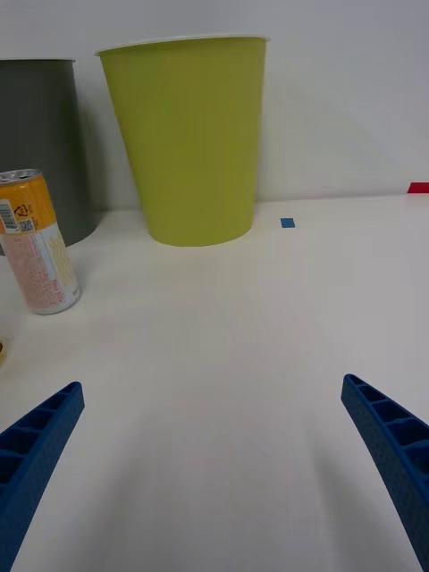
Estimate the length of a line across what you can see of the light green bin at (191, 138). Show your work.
Physical span: about 23.1 cm
Opposite edges: (181, 37), (181, 246)
Span in the image = 246 - 37 = 209 px
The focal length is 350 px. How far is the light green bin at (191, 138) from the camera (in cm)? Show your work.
Distance = focal length * physical span / span in the image = 350 * 23.1 / 209 = 38.7 cm
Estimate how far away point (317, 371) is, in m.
0.265
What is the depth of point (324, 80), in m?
0.516
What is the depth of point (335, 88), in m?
0.520
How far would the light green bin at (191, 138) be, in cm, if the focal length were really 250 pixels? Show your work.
Distance = focal length * physical span / span in the image = 250 * 23.1 / 209 = 27.6 cm
